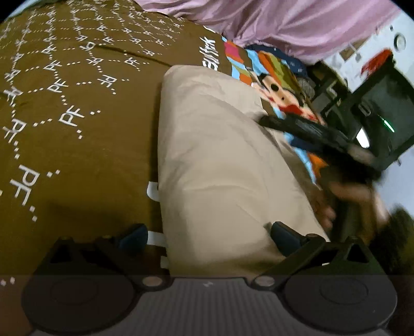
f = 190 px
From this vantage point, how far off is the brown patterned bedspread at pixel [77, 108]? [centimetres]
About 17.6 cm from the camera.
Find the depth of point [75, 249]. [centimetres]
The camera is 7.2 cm from point [75, 249].
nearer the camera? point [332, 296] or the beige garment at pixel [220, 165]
Point [332, 296] is closer.
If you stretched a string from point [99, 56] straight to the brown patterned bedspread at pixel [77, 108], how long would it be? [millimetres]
Best guess: 161 mm.
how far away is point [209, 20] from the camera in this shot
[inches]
The camera is 33.8 in from point [209, 20].
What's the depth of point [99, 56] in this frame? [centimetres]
Approximately 25.0 cm.
